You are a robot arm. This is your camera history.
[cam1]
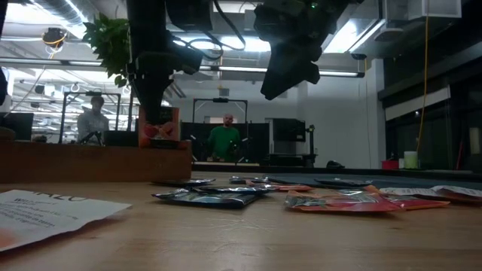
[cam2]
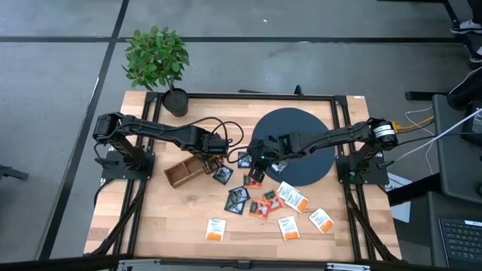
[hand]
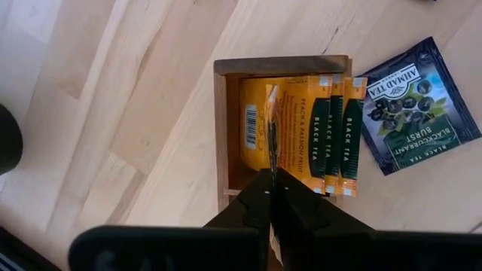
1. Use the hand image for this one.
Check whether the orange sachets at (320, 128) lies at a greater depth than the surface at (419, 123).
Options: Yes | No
No
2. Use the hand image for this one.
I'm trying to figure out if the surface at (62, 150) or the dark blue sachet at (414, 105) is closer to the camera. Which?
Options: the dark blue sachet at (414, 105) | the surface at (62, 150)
the dark blue sachet at (414, 105)
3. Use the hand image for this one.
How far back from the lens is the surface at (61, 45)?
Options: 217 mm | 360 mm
217 mm
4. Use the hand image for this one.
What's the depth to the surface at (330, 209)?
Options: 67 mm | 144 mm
67 mm
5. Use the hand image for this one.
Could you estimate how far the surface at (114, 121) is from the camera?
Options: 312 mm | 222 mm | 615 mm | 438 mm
222 mm
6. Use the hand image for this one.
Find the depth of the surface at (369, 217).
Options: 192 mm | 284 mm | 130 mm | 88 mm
192 mm
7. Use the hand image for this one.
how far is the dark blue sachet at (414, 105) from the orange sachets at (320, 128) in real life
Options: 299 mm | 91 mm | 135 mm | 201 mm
91 mm
